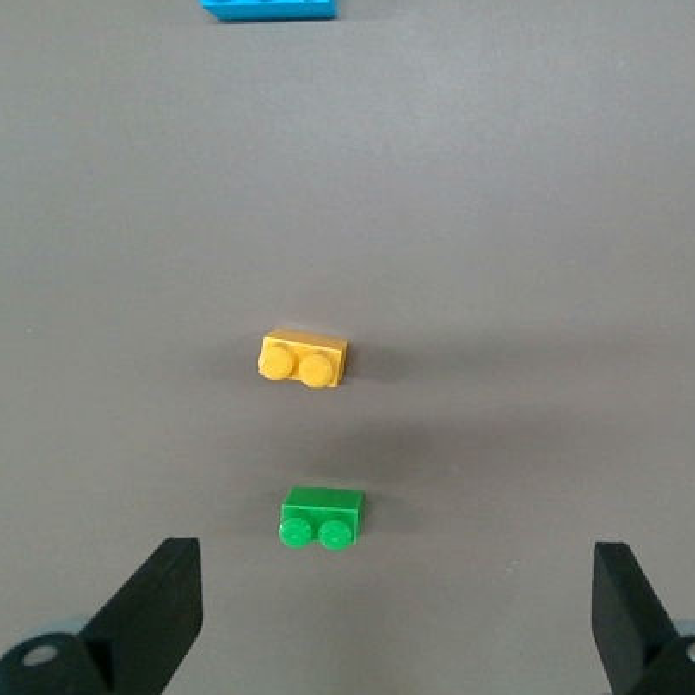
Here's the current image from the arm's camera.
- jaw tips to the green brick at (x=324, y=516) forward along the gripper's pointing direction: 371 millimetres
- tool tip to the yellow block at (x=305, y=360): 361 millimetres
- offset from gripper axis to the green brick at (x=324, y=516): 87 millimetres to the left, then 145 millimetres down
